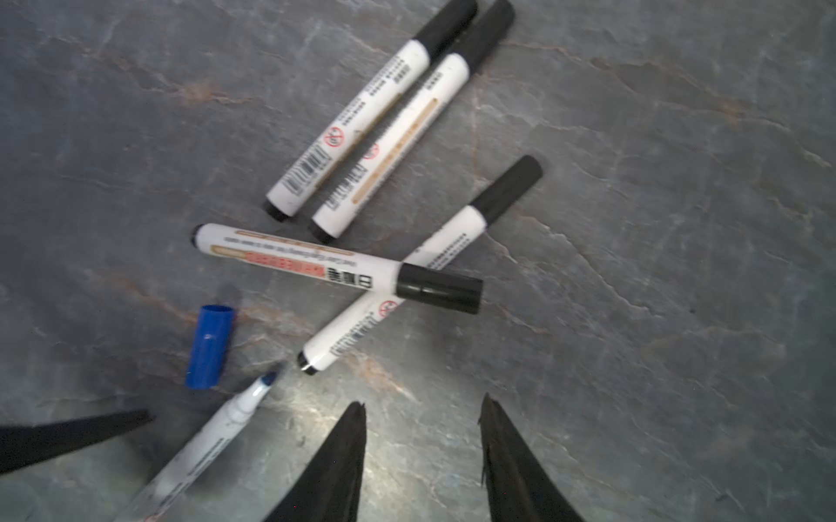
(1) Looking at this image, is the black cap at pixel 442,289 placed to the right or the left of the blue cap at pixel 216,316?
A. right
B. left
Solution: A.
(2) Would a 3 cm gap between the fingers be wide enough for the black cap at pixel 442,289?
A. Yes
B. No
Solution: A.
